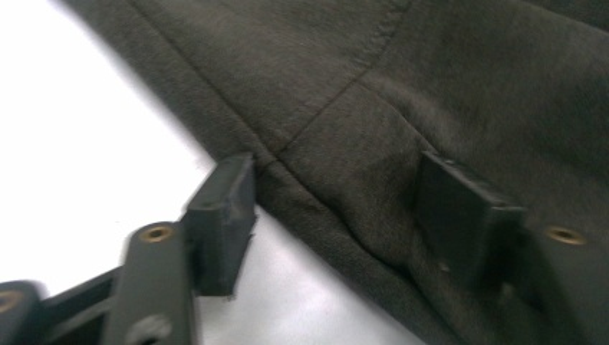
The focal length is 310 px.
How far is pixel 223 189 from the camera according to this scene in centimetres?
7.6

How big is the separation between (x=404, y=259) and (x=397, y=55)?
0.084m

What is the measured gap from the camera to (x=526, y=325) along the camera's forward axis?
63mm

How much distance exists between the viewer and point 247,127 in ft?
0.362

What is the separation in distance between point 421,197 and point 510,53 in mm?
71

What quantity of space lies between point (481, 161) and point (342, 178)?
54 millimetres

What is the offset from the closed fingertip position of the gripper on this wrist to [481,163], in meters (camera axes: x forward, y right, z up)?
(0.002, 0.055, 0.005)

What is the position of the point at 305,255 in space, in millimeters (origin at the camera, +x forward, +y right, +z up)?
(103, 0, -27)

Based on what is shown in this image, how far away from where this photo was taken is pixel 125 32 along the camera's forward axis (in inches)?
5.11

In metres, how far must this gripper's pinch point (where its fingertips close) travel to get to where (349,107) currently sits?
0.028

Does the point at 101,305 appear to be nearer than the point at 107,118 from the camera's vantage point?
Yes

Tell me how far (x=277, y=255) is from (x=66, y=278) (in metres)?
0.076

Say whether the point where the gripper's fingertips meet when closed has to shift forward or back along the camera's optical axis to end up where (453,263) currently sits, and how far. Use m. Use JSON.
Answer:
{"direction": "back", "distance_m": 0.032}

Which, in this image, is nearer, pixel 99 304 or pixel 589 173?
pixel 99 304

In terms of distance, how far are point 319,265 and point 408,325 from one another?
33mm

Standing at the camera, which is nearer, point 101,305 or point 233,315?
point 101,305

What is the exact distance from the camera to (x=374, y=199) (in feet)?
0.336

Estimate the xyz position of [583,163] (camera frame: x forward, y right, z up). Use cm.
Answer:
(10.6, 9.6, 0.3)

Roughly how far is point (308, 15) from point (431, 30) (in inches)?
2.23

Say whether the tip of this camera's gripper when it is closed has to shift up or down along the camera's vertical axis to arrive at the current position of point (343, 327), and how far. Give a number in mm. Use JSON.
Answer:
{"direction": "down", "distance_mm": 46}

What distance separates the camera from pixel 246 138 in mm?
109

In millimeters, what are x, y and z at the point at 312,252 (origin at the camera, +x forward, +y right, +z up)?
(104, 3, -26)

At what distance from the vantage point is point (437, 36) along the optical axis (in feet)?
0.421

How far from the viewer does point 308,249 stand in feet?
0.342

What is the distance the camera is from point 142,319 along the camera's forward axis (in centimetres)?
4.7
